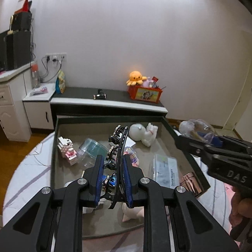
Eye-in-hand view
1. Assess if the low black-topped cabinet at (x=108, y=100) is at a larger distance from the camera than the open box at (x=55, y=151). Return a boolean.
True
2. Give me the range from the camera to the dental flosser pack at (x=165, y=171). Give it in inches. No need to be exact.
8
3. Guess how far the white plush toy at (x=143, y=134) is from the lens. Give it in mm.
286
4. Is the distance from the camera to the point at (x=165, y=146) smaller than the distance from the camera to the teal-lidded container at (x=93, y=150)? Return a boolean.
False
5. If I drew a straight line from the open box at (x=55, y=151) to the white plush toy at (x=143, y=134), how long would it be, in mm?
197
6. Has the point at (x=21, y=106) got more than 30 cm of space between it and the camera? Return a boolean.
True
